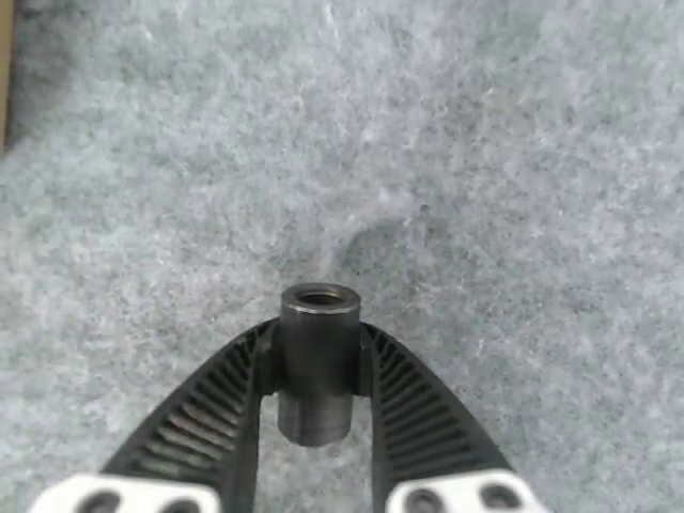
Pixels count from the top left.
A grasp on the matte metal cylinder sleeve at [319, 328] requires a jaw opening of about 0.017 metres.
